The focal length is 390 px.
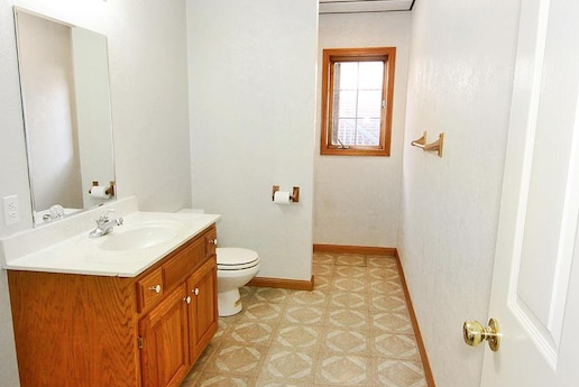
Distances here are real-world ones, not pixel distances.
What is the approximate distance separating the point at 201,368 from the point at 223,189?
146cm

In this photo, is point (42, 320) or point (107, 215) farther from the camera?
point (107, 215)

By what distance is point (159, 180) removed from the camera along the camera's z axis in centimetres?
276

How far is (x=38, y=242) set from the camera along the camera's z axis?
1671 mm

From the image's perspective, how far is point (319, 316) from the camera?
298 centimetres

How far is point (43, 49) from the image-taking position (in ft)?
5.48

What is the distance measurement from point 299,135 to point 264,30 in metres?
0.86

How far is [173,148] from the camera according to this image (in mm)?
2960

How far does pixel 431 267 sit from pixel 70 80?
215cm

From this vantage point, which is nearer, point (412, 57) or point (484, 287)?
point (484, 287)

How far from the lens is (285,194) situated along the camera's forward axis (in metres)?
3.16

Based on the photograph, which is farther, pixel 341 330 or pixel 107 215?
pixel 341 330

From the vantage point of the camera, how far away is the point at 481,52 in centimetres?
143

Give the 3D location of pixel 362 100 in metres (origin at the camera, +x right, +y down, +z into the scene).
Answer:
(0.77, -0.99, 4.11)

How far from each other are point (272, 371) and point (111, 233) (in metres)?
1.22

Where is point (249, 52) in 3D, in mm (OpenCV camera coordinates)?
(-321, -1135, 3077)

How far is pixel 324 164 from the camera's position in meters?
4.21

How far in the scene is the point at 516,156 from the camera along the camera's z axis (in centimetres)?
78

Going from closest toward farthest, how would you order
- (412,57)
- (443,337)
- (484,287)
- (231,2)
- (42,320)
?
(484,287)
(42,320)
(443,337)
(231,2)
(412,57)

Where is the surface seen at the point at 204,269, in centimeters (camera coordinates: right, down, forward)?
(-49, 44, 226)

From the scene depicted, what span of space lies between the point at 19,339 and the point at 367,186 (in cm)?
328

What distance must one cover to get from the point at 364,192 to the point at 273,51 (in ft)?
6.05

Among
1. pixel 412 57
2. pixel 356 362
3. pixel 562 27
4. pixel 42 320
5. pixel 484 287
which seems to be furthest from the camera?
pixel 412 57
